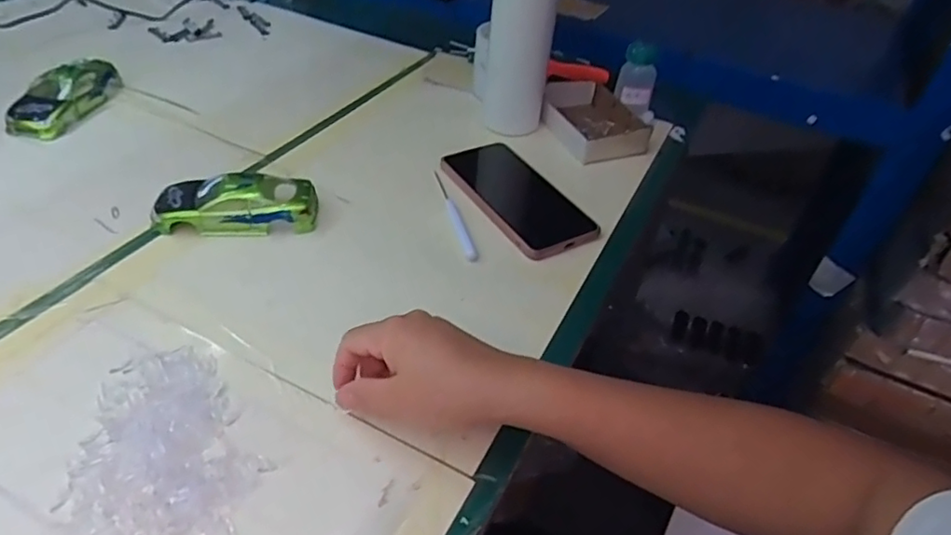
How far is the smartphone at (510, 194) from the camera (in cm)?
58.4
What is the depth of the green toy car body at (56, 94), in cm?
62.9
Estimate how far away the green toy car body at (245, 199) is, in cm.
51.9
